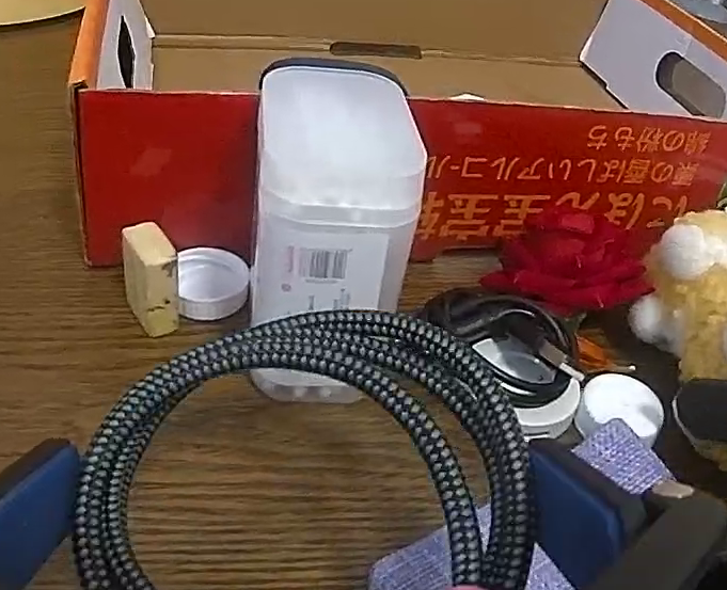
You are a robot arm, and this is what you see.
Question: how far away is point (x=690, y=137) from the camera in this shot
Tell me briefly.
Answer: Estimated at 0.295 m.

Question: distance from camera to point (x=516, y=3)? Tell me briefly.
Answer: Depth: 0.486 m.

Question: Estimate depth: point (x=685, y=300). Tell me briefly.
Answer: I'd say 0.246 m.

